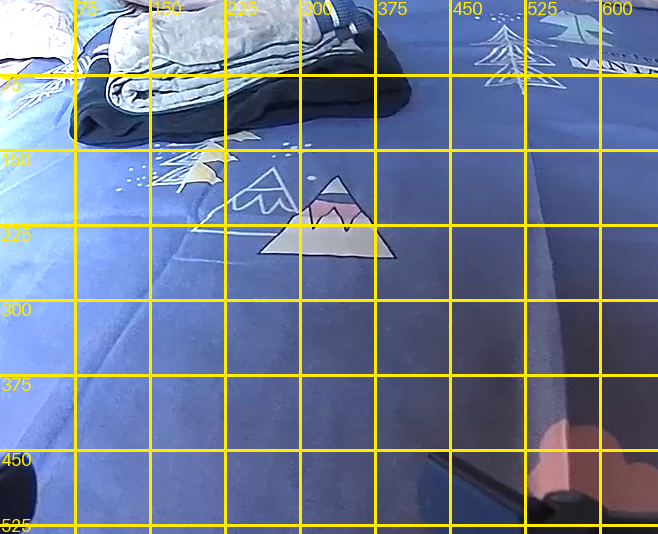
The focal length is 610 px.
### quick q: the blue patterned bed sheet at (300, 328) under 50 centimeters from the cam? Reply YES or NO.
YES

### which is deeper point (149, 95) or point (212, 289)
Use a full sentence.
Between point (212, 289) and point (149, 95), the one that lies farther from the camera is point (149, 95).

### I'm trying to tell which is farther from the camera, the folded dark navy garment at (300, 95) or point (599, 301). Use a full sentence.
Of the folded dark navy garment at (300, 95) and point (599, 301), the one farther from the camera is the folded dark navy garment at (300, 95).

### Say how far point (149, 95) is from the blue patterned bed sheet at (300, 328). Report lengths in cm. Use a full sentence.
Between point (149, 95) and the blue patterned bed sheet at (300, 328), the distance is 32.3 centimeters.

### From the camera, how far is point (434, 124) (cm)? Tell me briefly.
Point (434, 124) has a depth from the camera of 52.3 centimeters.

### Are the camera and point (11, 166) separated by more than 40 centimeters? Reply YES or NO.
YES

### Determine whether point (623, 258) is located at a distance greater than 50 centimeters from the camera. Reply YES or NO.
NO

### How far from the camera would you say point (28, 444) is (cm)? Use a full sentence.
As far as I can tell, point (28, 444) is 28.6 centimeters from the camera.

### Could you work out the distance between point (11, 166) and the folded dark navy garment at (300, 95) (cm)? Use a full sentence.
Going straight from point (11, 166) to the folded dark navy garment at (300, 95) covers 31.2 centimeters.

